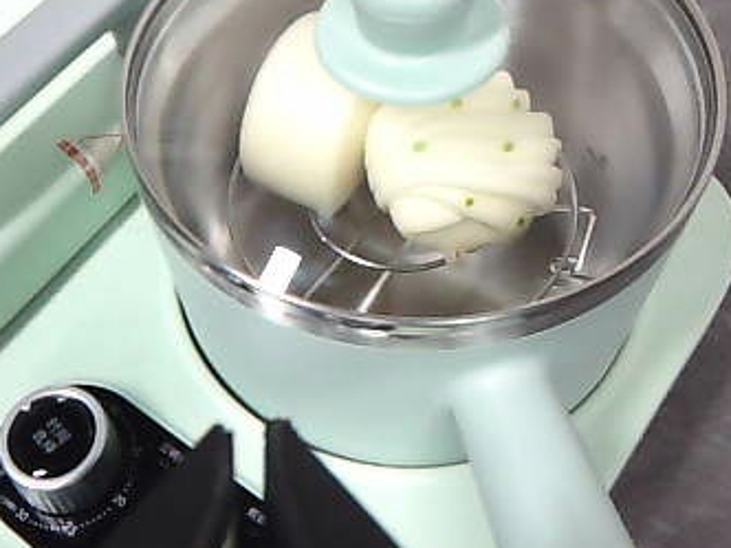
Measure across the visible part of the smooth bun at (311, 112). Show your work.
True size: about 3.7 cm
Endpoints: (250, 97), (367, 126)
Size in the image = sqrt((367 - 250)^2 + (126 - 97)^2) = 121 px
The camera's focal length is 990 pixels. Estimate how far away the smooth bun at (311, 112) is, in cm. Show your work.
Depth = focal length * true size / size in the image = 990 * 3.7 / 121 = 30.3 cm
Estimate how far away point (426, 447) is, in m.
0.284
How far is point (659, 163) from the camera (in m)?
0.259
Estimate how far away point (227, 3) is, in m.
0.302
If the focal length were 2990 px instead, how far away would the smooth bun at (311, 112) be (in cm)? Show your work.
Depth = focal length * true size / size in the image = 2990 * 3.7 / 121 = 91.4 cm
